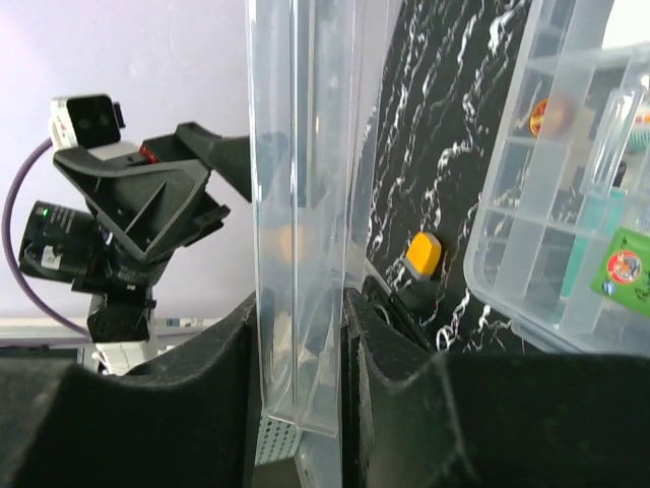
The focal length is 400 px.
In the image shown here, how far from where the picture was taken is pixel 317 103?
10.2cm

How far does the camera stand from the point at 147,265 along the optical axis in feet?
1.202

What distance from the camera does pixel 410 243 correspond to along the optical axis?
0.565 meters

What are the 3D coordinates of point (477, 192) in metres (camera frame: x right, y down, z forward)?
(0.172, -0.062, 0.450)

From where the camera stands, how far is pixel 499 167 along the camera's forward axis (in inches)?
10.14

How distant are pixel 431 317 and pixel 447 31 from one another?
37.4 cm

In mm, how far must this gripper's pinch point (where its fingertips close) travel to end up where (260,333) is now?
44

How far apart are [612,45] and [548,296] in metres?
0.135

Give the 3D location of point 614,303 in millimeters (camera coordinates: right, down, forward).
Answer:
(136, 26, 186)

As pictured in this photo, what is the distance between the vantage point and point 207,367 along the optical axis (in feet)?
0.232

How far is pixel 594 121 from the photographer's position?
20.5cm

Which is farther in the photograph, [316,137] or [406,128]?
[406,128]

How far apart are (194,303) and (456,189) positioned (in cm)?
59.2

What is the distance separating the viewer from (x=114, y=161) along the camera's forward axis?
12.47 inches

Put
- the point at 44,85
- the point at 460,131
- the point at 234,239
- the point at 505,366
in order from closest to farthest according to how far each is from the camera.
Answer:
the point at 505,366 < the point at 460,131 < the point at 44,85 < the point at 234,239

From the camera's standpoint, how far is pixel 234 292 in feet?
2.808

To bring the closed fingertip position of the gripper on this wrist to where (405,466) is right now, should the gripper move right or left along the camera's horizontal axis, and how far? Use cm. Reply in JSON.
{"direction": "right", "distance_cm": 1.8}

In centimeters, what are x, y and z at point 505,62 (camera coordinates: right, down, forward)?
(19.2, -19.7, 42.2)

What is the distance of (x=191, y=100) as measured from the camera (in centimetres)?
64.9

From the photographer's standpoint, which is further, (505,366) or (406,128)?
(406,128)

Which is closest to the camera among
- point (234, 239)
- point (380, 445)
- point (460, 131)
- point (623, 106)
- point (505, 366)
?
point (505, 366)

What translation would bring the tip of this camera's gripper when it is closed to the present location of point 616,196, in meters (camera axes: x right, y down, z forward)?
(0.150, -0.042, 0.043)

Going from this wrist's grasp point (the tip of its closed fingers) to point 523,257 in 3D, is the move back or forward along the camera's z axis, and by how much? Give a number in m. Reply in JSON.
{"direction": "forward", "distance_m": 0.091}

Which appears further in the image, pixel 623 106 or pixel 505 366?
pixel 623 106

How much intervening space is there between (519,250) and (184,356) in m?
0.220

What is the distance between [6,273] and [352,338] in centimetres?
83.1

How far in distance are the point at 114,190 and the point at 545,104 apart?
0.944ft
